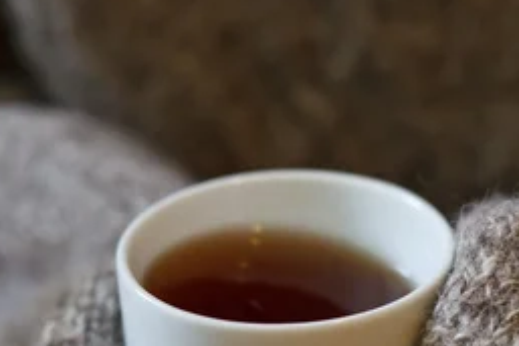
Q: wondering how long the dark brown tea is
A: 6.9cm
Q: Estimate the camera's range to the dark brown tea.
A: 46.9cm
